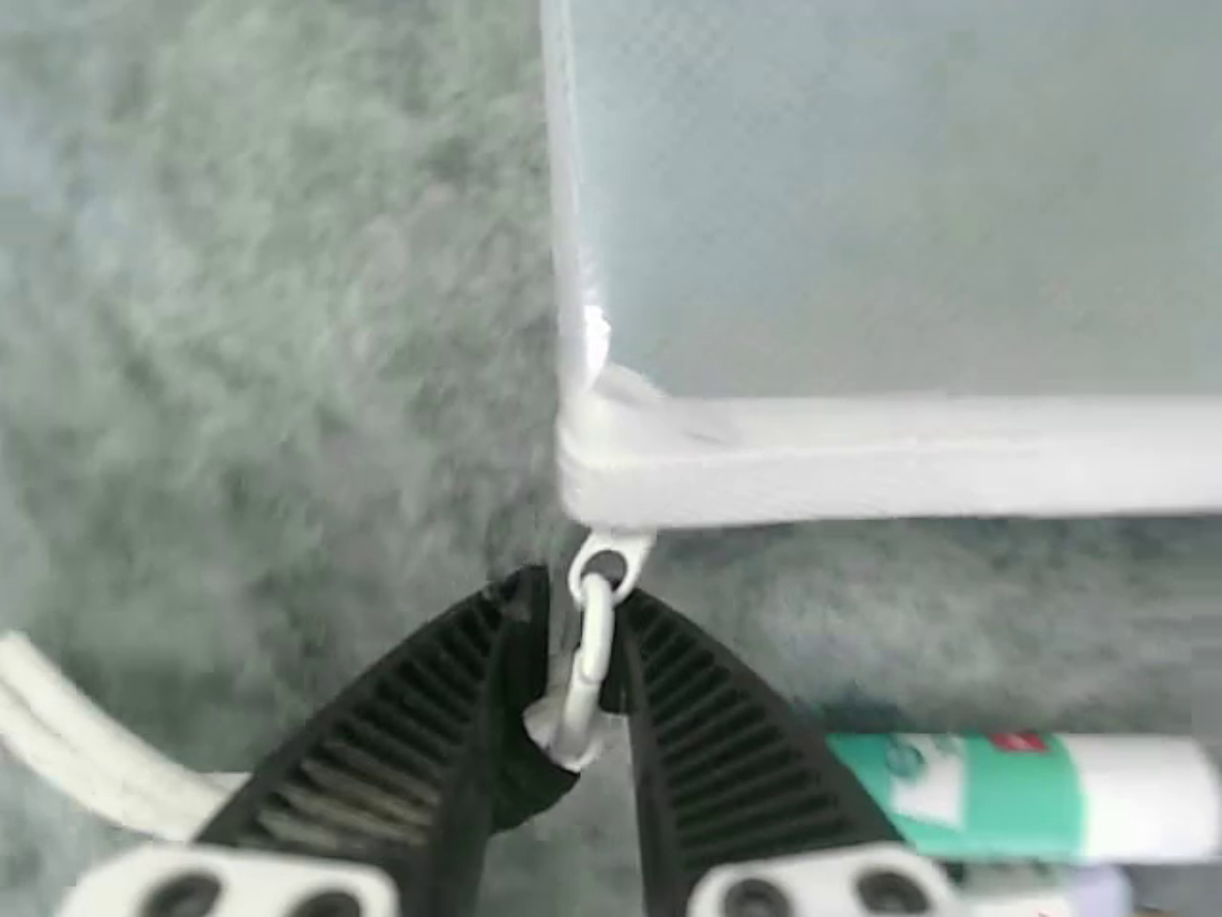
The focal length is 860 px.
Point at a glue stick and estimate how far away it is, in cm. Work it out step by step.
Position in the image: (1022, 799)
Edge pixels: (1023, 861), (1025, 733)
Apparent size = √((1025 - 1023)² + (861 - 733)²) = 128 px
True size ≈ 2.0 cm
Depth = focal length × true size / apparent size = 860 × 2.0 / 128 = 13.4 cm
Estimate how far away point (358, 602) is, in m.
0.156
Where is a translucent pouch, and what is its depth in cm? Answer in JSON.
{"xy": [860, 213], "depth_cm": 12.5}
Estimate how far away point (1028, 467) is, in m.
0.127
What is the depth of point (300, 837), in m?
0.081
